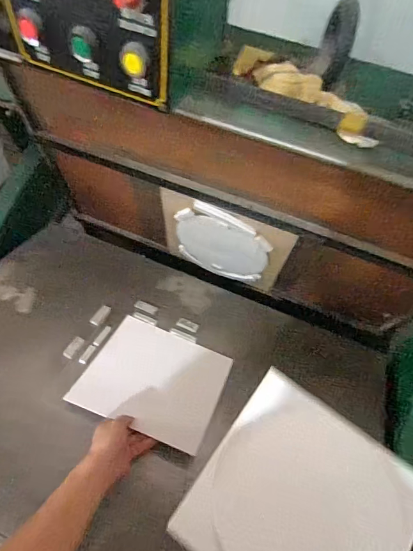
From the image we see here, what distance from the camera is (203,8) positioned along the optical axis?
0.584m

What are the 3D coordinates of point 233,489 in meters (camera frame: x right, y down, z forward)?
(0.034, 0.281, 0.446)

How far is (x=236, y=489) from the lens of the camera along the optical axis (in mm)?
446

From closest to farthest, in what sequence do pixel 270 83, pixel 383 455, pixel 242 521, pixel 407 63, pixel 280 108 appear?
pixel 242 521, pixel 383 455, pixel 280 108, pixel 270 83, pixel 407 63

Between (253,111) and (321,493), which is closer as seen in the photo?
(321,493)

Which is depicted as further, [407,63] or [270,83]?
[407,63]

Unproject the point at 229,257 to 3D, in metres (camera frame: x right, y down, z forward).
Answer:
(0.055, -0.038, 1.024)

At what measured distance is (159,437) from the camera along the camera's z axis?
1.935 ft

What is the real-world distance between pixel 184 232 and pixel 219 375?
17.09 inches

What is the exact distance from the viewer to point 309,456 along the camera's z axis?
1.601 feet

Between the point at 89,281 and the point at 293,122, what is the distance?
55.6 centimetres

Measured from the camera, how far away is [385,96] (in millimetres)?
925

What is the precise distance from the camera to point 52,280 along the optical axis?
851mm

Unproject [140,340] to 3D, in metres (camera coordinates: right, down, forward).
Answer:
(-0.144, 0.144, 0.760)

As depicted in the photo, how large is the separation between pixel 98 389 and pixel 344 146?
58.4cm

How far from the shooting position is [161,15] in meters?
0.354

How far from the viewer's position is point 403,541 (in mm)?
441

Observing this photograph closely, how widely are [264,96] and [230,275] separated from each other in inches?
19.80

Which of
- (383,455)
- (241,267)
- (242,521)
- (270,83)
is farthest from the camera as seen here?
(241,267)

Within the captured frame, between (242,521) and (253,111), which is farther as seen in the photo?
(253,111)

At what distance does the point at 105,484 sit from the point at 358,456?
1.163 feet

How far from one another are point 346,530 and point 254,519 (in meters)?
0.119

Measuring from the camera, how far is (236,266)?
102.8 cm
